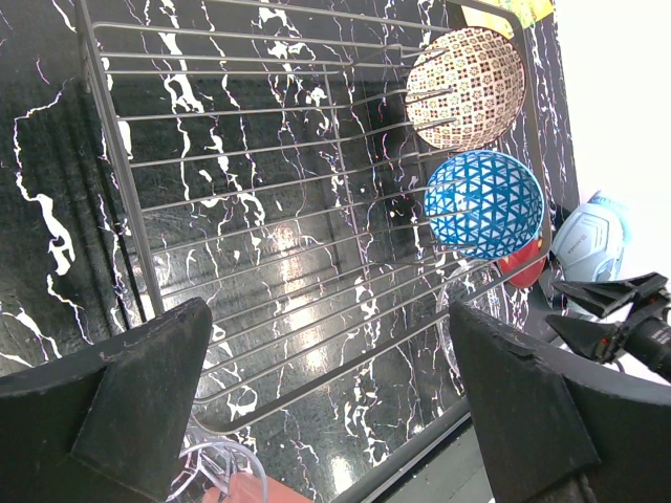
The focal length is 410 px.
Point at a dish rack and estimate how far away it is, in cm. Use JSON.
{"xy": [367, 257], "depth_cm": 42.9}
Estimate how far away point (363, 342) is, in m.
0.42
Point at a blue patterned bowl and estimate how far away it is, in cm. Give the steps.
Location: (485, 214)
Edges: (425, 204), (542, 204)
Size in the image = 542 − 425 = 117 px
Real size ≈ 11.6 cm
Distance = focal length × real size ÷ size in the image = 410 × 11.6 ÷ 117 = 40.6 cm
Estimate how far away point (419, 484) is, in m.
0.47
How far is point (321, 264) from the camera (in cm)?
39.2
